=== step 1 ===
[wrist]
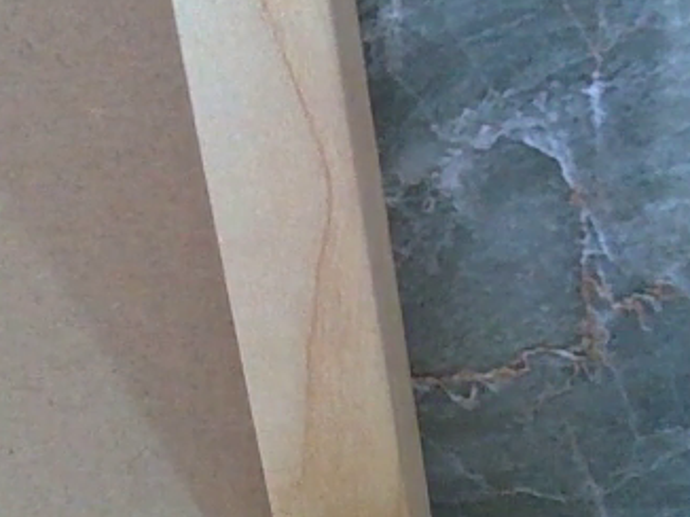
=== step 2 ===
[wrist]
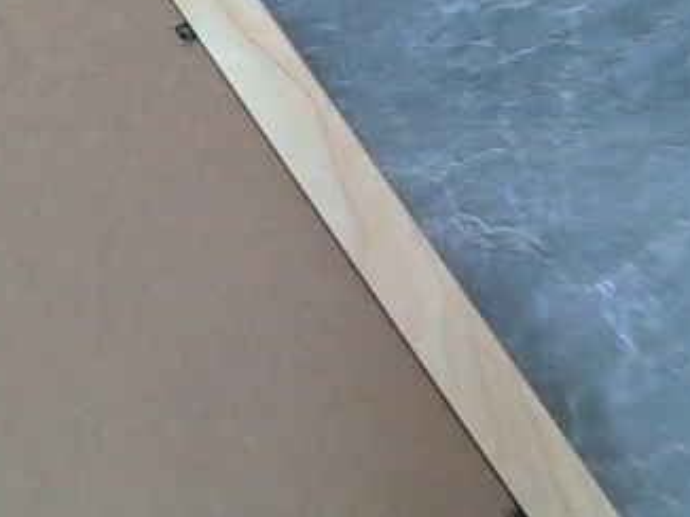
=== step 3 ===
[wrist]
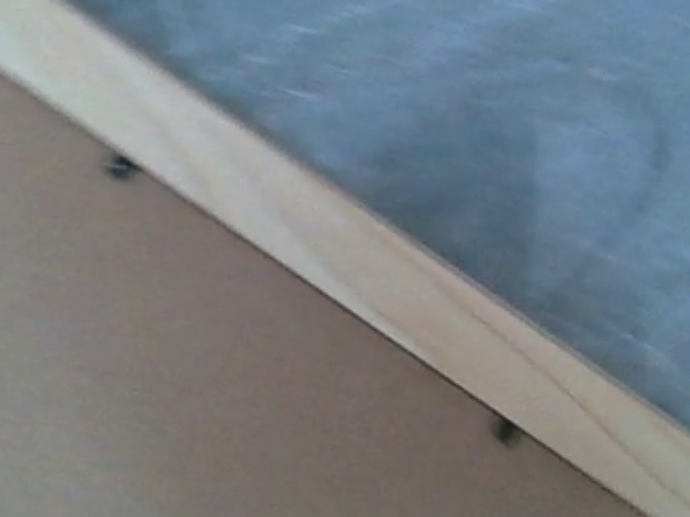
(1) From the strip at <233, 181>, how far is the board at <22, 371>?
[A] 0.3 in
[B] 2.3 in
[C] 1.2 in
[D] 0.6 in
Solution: B
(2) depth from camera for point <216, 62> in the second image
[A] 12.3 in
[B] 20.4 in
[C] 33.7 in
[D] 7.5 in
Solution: D
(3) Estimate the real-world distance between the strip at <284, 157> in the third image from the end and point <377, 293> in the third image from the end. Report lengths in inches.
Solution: 0.6 in
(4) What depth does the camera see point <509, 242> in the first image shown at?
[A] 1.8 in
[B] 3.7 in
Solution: B
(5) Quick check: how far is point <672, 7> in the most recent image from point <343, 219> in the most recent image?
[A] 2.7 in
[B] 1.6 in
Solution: A
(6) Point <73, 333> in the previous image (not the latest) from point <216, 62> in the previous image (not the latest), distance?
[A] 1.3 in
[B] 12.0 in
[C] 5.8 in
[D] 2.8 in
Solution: D
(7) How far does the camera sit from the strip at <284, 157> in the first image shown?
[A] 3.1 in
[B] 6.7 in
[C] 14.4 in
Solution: A
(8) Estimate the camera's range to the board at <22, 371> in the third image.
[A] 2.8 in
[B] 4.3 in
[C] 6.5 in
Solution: C
